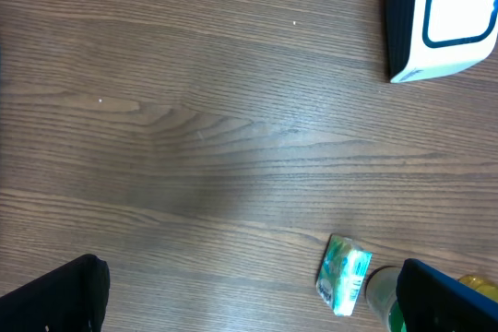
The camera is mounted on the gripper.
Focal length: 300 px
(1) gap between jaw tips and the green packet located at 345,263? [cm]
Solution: 26.3 cm from the fingertips.
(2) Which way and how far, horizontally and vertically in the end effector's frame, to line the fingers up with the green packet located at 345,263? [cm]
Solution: Go 10.5 cm to the right and 16.6 cm down.
